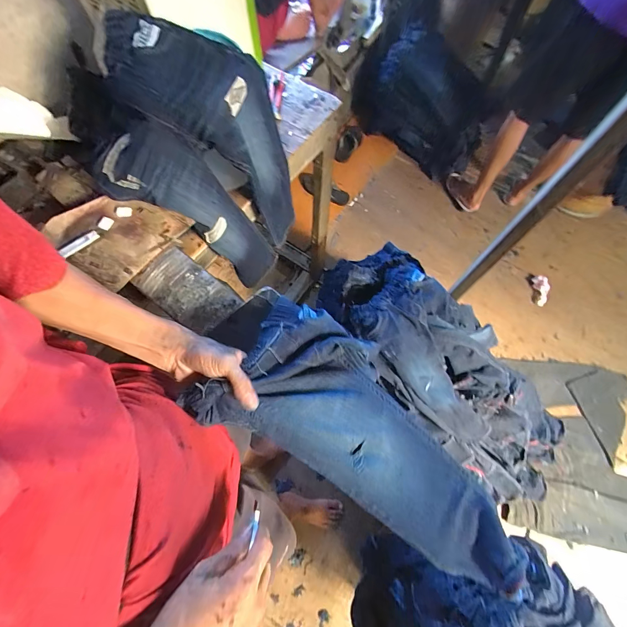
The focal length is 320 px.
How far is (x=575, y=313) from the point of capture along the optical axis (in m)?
1.570

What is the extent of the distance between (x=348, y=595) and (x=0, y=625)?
133.8 cm

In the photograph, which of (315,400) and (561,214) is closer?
(315,400)

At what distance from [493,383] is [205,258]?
36.02 inches

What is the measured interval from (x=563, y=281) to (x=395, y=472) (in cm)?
171.3

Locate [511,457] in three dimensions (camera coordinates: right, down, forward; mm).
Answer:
(720, 525, 1157)

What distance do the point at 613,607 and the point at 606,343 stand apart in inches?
40.55

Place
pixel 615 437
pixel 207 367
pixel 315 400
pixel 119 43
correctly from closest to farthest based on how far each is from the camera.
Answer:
pixel 207 367
pixel 315 400
pixel 119 43
pixel 615 437

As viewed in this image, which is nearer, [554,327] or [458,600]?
[458,600]

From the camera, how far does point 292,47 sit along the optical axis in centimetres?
128.6

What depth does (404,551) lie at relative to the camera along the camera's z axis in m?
0.810

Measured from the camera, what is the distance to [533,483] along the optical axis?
123.1cm

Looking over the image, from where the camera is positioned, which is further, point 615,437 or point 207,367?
point 615,437

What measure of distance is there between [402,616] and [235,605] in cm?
64.2

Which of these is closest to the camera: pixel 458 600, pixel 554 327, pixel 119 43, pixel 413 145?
pixel 119 43

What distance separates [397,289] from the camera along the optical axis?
3.136 feet

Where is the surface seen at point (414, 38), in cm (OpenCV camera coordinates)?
(47.7, -130.5, 151.0)

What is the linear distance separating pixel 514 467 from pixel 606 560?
0.504 metres

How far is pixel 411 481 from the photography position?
16.92 inches

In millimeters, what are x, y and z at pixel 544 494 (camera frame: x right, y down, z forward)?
(884, 695, 1219)

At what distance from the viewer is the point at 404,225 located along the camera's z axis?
1.652m

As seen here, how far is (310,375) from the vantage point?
443mm

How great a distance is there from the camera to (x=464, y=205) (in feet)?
5.376
